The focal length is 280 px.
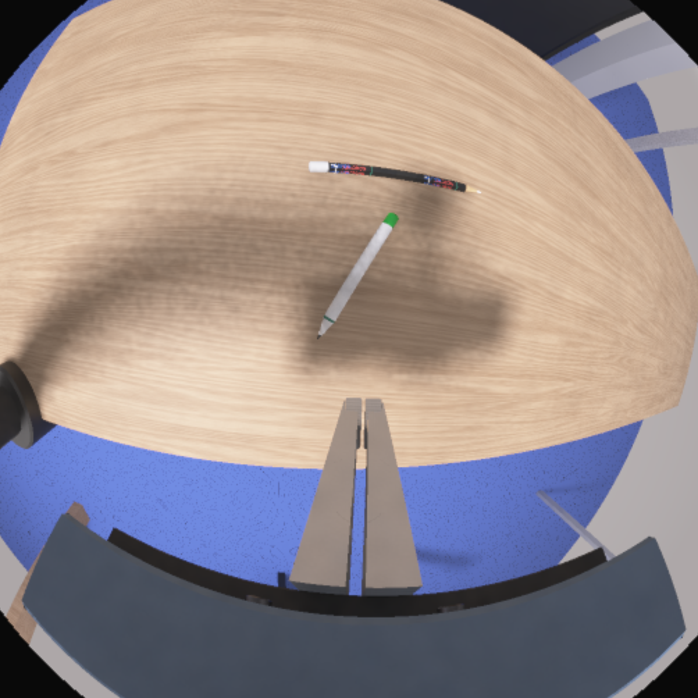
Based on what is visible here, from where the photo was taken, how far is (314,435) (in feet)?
0.64

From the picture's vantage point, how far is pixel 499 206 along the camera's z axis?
0.18m

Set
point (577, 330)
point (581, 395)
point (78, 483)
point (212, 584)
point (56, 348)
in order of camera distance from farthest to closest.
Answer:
point (78, 483), point (581, 395), point (577, 330), point (56, 348), point (212, 584)

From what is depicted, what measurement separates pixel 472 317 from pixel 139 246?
9.74 inches

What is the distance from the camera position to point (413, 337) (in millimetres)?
191

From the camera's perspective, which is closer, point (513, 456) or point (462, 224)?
point (462, 224)

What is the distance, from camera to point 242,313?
0.17 m

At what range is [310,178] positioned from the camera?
15.2 cm

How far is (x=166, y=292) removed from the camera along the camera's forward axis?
152mm

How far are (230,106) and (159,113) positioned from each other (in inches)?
2.30

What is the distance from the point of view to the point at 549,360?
0.23 meters

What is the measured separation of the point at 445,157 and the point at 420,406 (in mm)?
194

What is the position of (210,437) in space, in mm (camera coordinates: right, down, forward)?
(-104, 65, 181)

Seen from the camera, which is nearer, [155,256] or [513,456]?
[155,256]

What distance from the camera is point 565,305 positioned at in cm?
21.6

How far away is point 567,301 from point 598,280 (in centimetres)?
7.6

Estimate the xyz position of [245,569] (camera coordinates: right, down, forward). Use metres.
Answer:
(-0.699, 1.448, 1.318)
